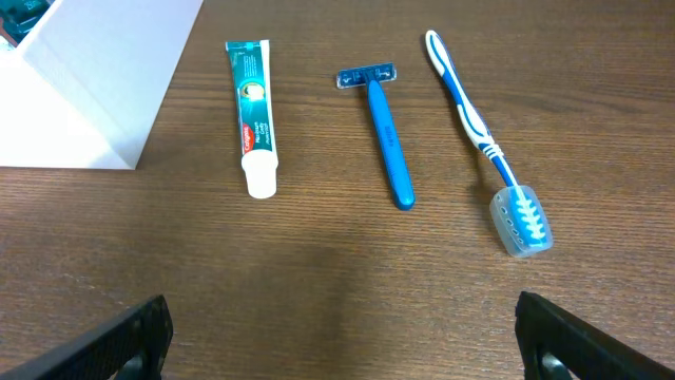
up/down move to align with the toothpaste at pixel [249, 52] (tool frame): up 6 cm
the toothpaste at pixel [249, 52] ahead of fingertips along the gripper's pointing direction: 21 cm
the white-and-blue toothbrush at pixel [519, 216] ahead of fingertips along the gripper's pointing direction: 8 cm
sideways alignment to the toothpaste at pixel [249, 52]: left 7 cm
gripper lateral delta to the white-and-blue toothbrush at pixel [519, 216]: right 9 cm
